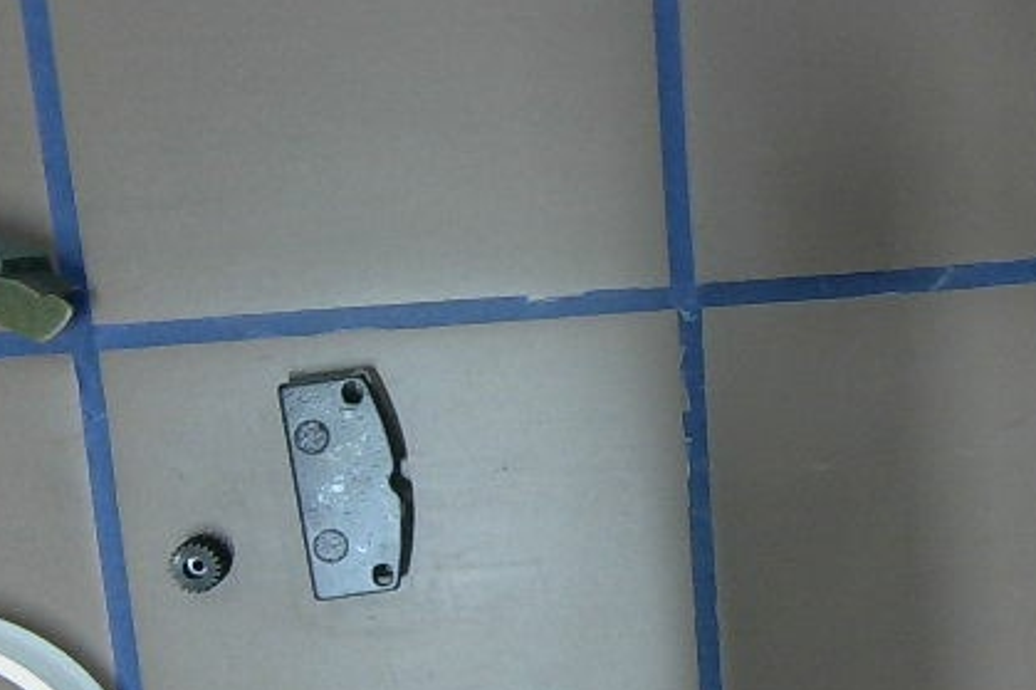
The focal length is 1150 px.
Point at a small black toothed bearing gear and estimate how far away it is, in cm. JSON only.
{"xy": [201, 560], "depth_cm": 45.9}
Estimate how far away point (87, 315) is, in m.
0.451
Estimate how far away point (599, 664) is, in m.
0.481
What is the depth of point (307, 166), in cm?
44.5
